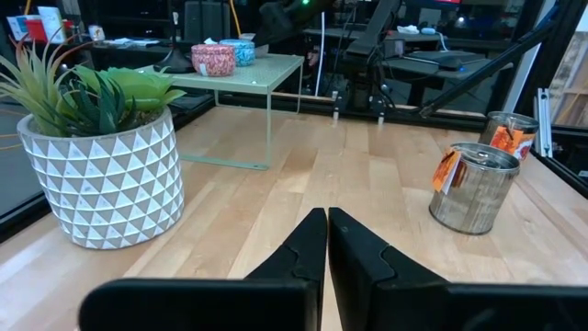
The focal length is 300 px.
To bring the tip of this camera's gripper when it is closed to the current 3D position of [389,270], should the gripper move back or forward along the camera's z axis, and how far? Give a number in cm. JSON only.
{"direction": "back", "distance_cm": 4.8}

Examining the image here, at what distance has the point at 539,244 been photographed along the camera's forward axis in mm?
341

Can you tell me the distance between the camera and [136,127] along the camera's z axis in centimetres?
28.3

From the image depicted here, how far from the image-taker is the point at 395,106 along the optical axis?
2.357ft

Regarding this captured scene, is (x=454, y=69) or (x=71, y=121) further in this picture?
(x=454, y=69)

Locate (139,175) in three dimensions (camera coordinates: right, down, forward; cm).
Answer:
(-14.9, 0.6, 27.9)

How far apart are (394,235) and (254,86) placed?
0.852 ft

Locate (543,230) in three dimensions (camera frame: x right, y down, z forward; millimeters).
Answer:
(306, 76, 365)

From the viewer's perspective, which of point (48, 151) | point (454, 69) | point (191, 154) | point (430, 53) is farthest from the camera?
point (430, 53)

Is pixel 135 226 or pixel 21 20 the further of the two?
pixel 21 20

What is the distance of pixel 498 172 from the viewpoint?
312 millimetres

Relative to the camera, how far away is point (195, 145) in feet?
1.76

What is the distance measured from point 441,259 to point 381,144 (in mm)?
306

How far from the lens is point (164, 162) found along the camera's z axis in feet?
0.99

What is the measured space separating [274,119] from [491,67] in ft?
1.58

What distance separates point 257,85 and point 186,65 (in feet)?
0.43

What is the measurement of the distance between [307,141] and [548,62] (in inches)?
19.73

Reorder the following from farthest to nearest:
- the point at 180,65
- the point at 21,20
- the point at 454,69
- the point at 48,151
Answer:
1. the point at 21,20
2. the point at 454,69
3. the point at 180,65
4. the point at 48,151

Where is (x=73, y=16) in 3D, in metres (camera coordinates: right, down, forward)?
(-1.693, -1.162, 2.237)

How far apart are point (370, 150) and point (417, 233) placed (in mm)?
238

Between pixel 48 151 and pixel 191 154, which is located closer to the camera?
pixel 48 151

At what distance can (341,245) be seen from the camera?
0.08 meters

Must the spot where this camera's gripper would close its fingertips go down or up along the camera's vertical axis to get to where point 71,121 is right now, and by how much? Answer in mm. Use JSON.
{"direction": "up", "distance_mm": 60}

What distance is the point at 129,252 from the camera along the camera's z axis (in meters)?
0.30

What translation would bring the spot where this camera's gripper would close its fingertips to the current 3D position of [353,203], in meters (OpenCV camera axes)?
(0.065, 0.027, 0.287)

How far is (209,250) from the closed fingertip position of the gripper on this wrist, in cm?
22.9

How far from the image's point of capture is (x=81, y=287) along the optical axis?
257 mm
